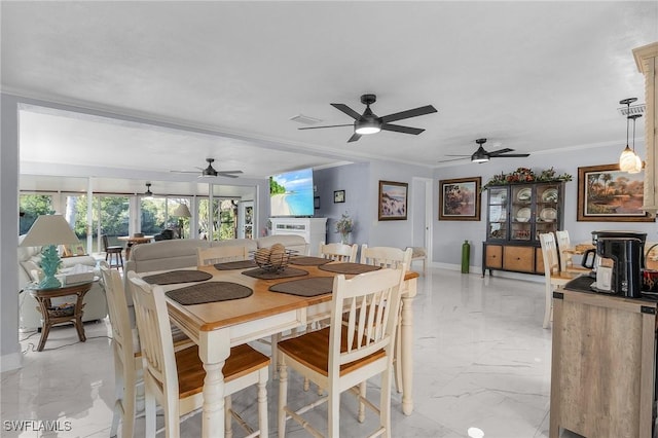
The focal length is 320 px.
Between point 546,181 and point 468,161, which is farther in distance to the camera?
point 468,161

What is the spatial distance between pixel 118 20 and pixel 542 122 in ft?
14.1

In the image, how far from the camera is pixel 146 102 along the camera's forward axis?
314 centimetres

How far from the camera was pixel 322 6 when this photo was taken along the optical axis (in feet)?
5.61

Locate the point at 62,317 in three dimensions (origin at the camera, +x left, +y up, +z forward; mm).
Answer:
(2590, -953, 3076)

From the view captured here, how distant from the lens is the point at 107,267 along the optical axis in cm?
157

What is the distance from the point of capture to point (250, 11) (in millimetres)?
1763

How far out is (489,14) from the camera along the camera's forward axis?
5.81ft

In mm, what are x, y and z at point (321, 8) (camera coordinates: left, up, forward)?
(42, 1146, 1727)

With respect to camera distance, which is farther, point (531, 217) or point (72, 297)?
point (531, 217)

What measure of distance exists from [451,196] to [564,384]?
218 inches

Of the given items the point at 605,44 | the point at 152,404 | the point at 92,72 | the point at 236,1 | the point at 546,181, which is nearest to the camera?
the point at 152,404

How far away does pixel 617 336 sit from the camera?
155 cm

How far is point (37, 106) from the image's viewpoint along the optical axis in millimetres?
2916

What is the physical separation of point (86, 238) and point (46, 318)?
5.11 metres

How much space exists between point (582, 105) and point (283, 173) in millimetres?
6218

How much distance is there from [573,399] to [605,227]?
14.6ft

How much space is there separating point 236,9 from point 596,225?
229 inches

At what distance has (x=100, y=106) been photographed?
10.5 feet

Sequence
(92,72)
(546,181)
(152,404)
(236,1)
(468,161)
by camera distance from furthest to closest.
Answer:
(468,161) → (546,181) → (92,72) → (236,1) → (152,404)

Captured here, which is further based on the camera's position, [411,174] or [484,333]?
[411,174]

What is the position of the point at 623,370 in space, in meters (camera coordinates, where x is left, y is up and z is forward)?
(-1.43, -0.73, 1.54)

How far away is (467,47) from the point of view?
212 cm
